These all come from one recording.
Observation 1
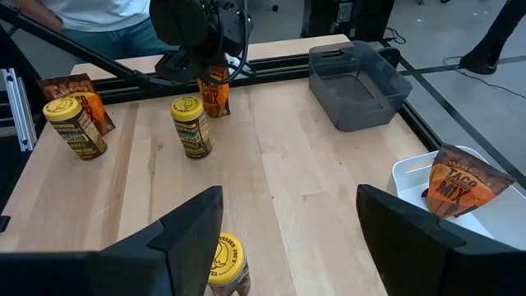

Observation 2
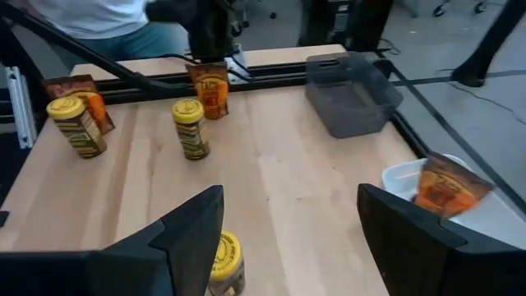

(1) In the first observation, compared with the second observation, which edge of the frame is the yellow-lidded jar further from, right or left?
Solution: left
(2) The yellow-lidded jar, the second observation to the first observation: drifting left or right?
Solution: right
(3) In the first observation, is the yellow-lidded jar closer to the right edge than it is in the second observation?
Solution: yes
